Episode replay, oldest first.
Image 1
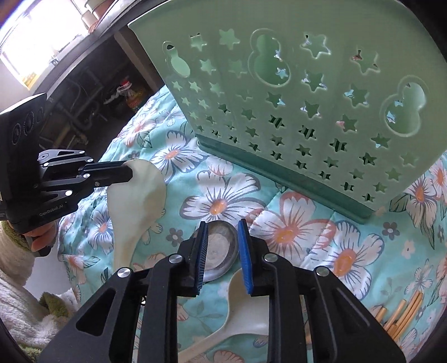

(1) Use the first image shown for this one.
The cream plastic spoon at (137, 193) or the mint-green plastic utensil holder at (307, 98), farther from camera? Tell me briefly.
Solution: The cream plastic spoon, by depth.
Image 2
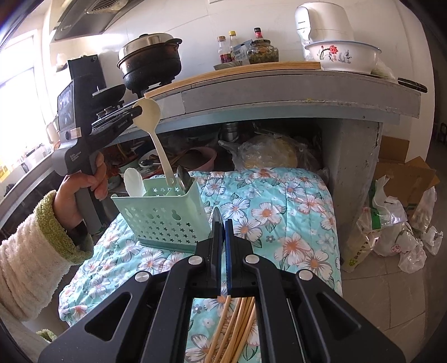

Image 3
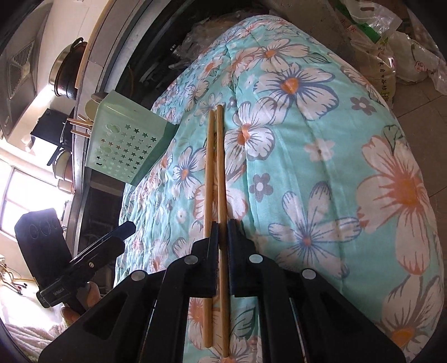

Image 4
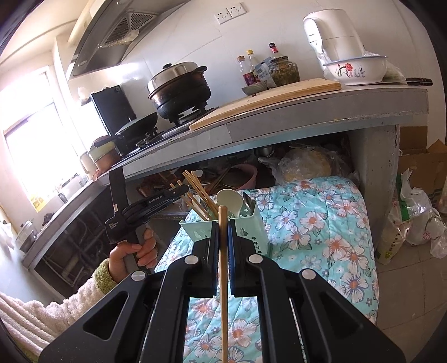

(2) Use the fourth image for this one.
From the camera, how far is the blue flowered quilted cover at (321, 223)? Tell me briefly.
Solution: The blue flowered quilted cover at (321, 223) sits about 365 mm away.
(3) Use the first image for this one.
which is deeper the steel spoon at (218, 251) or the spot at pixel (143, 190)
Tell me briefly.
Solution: The farther one is the spot at pixel (143, 190).
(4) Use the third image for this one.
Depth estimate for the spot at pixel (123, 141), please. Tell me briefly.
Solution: Roughly 257 mm from the viewpoint.
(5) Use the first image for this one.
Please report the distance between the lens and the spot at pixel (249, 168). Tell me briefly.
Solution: It's about 147 mm away.
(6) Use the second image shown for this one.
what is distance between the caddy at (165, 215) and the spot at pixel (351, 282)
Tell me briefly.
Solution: 848 mm
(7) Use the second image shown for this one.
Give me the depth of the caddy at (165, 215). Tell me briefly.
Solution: Depth: 285 mm.
